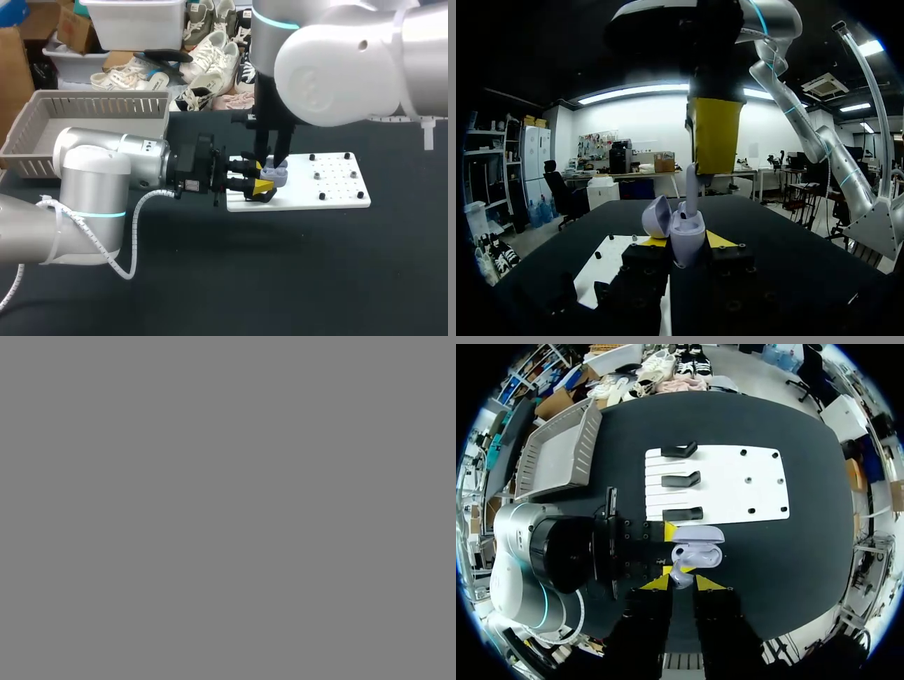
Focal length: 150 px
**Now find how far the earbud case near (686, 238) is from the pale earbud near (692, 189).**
3 cm

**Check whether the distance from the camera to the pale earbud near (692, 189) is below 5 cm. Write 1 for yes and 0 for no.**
0

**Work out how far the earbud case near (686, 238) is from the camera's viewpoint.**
8 cm

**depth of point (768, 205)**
270 cm

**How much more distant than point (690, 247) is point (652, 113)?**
288 cm

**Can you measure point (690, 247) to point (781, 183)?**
371 cm

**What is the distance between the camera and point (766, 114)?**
311 cm

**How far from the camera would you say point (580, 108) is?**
280 cm

